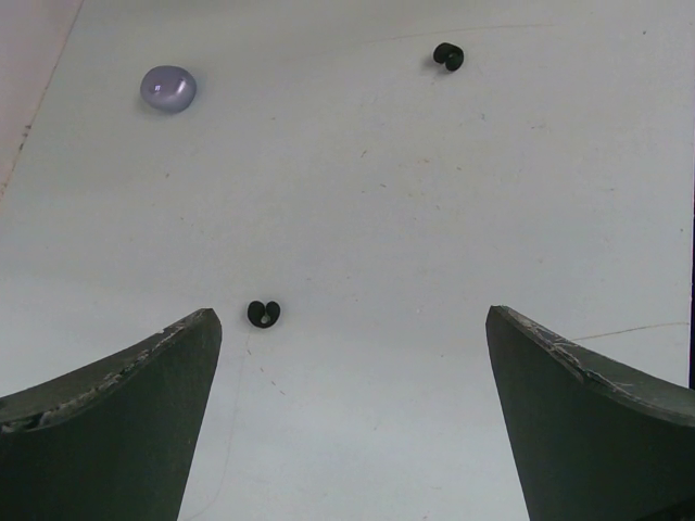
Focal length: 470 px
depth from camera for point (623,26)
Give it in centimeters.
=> Close to 35.5cm.
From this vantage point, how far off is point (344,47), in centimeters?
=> Depth: 44.7cm.
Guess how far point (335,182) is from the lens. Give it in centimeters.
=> Close to 40.4cm.
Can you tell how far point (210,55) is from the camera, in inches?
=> The depth is 20.2in.
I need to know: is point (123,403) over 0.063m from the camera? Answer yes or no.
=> Yes.
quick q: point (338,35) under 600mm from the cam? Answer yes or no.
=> Yes.
